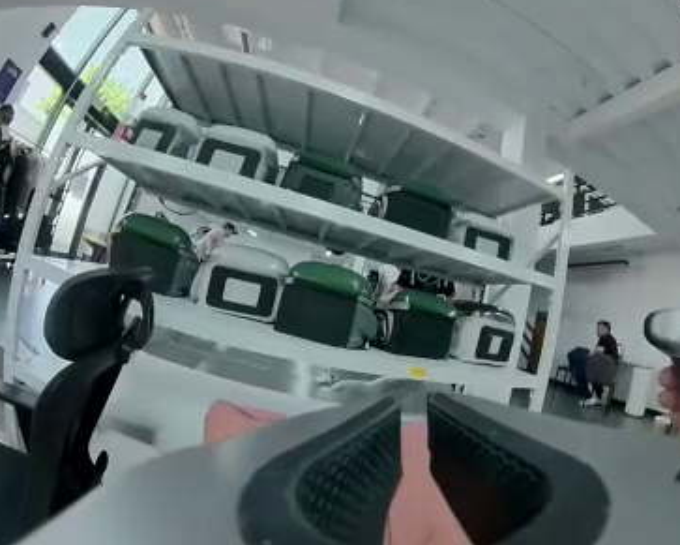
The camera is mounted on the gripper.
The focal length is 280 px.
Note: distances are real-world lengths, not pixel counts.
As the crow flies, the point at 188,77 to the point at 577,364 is 5.27 m.
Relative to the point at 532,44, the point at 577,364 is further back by 2.14 m.
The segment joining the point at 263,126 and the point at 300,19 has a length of 0.85 m.
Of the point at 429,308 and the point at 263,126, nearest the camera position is the point at 429,308.
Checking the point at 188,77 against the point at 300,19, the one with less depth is the point at 188,77.
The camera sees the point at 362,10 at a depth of 1.38 m.
